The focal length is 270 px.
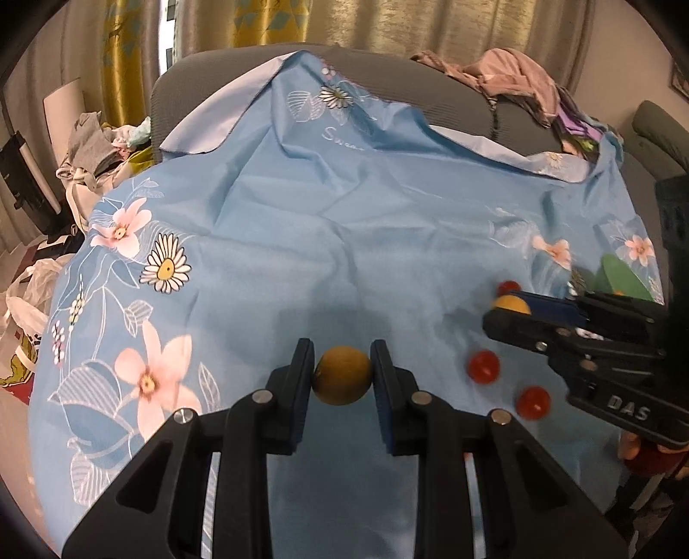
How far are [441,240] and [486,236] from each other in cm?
6.8

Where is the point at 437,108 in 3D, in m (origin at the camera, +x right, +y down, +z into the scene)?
(0.192, -0.360, 0.441)

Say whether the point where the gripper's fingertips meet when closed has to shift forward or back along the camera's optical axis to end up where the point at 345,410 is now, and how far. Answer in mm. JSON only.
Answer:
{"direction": "forward", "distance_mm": 30}

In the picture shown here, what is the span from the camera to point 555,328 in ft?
0.31

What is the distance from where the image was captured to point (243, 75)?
0.33 m

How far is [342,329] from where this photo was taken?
0.18 m

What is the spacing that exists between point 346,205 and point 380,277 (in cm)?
8.9

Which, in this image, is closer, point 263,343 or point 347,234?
point 263,343

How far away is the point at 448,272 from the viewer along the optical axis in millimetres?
262

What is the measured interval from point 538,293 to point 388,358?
27.6cm

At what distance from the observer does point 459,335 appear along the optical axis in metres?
0.22

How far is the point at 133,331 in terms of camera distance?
0.16 metres

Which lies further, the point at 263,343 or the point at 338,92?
the point at 338,92

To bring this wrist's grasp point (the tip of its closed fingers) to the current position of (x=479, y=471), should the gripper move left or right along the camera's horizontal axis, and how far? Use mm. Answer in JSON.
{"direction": "right", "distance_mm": 40}

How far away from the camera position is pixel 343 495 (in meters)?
0.12

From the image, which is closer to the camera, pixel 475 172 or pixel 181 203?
pixel 181 203

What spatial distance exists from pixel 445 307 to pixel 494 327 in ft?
0.37

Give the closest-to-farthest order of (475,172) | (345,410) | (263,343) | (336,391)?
(336,391)
(345,410)
(263,343)
(475,172)

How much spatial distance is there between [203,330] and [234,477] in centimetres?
15.8

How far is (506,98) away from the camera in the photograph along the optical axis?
0.46 m

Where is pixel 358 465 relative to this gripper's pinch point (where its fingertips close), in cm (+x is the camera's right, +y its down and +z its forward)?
(0.9, 8.2, 0.7)

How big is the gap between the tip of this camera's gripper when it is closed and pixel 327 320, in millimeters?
61

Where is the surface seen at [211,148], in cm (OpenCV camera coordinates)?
(-24.1, -24.0, 38.9)

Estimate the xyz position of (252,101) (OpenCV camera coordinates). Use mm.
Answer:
(-164, -320, 369)

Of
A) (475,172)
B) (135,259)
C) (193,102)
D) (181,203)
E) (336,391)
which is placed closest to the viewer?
(336,391)

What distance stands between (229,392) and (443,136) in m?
0.55

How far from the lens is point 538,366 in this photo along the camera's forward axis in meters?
0.20
